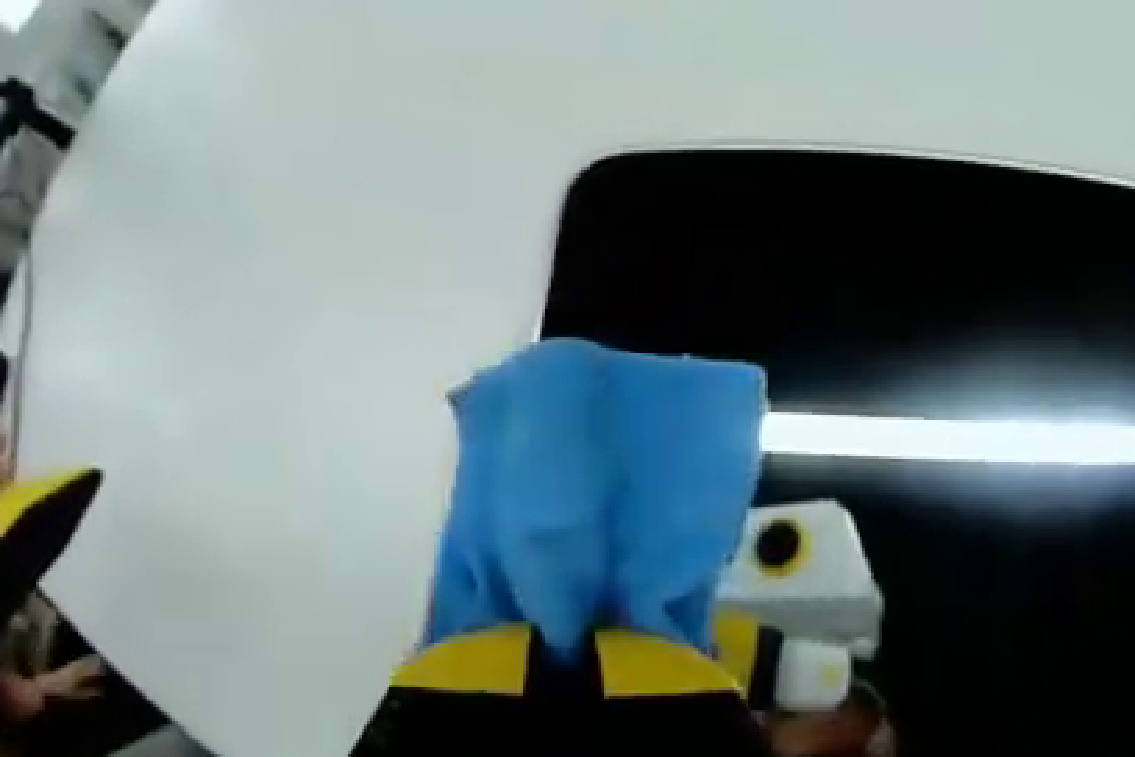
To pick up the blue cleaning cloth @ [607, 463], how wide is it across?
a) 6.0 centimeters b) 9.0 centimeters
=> a
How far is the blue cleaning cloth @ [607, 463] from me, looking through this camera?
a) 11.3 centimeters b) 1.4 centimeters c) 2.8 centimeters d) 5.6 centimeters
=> a
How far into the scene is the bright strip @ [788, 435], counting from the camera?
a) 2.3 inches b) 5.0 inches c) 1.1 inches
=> b
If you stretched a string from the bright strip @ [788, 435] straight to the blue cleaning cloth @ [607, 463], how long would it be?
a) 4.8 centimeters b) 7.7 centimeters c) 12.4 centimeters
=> a
